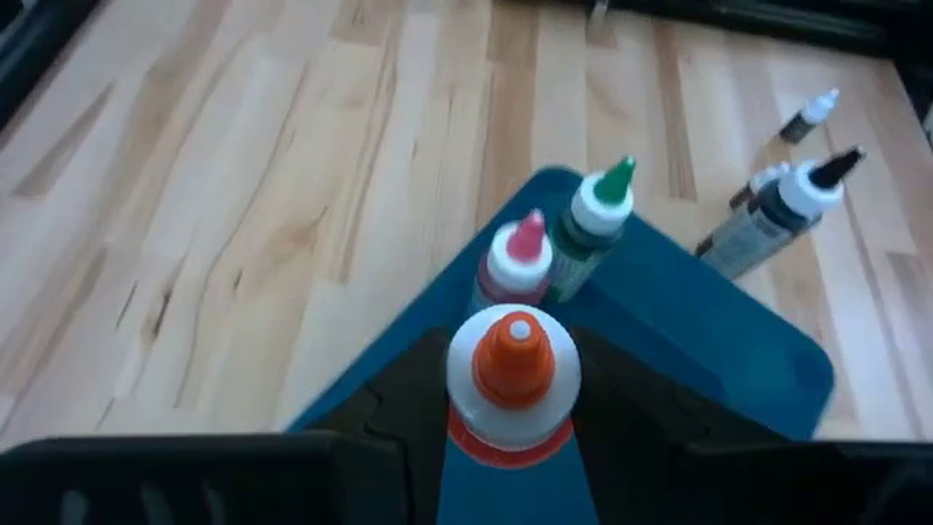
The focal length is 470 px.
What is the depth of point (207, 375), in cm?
26.2
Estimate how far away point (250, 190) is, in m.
0.319
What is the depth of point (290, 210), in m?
0.316
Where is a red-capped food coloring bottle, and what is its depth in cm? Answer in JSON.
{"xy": [513, 359], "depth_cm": 8.4}
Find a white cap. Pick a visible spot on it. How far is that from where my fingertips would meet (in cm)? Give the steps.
Where the fingertips would meet: pixel (513, 349), depth ≈ 11.0 cm
White cap: pixel (808, 199), depth ≈ 25.3 cm
Forward = object depth − fingertip depth = 25.3 − 11.0 = 14.3 cm
Right of the fingertips ≈ 17.3 cm
Down from the fingertips ≈ -5.6 cm
Total distance = √(forward² + right² + down²) = √(14.3² + 17.3² + (-5.6)²) = 23.1 cm
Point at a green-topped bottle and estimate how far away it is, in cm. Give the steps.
Pixel: (588, 226)
Edges: (565, 210), (614, 244)
Span in pixels = √((614 − 565)² + (244 − 210)²) = 60 px
Actual span ≈ 3.1 cm
Distance from the camera = focal length × actual span ÷ span in pixels = 470 × 3.1 ÷ 60 = 24.3 cm
